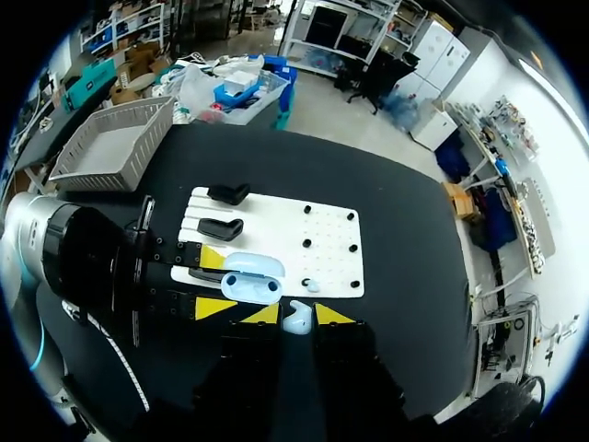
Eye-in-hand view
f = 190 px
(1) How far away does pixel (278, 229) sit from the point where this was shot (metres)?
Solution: ~0.302 metres
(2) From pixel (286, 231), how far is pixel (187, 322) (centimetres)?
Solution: ~20.8 centimetres
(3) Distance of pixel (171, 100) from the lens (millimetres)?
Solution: ~292 millimetres
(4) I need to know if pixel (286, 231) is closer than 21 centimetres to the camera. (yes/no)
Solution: no
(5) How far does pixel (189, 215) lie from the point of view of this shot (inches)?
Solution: ~10.9 inches
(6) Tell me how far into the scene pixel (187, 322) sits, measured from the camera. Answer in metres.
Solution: ~0.221 metres
